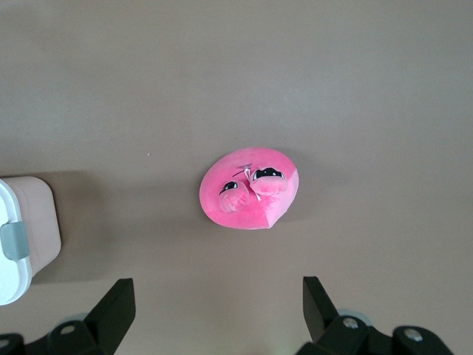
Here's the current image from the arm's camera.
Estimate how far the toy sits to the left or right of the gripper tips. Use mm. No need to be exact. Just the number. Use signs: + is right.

+30

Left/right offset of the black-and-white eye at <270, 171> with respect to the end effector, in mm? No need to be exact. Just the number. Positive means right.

+63

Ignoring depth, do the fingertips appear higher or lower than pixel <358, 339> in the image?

higher

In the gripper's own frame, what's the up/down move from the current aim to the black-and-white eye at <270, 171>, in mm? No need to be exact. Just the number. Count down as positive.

-37

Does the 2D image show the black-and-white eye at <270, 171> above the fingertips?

yes

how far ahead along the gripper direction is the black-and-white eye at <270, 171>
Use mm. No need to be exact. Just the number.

288

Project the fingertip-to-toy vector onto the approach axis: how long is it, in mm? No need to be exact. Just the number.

291

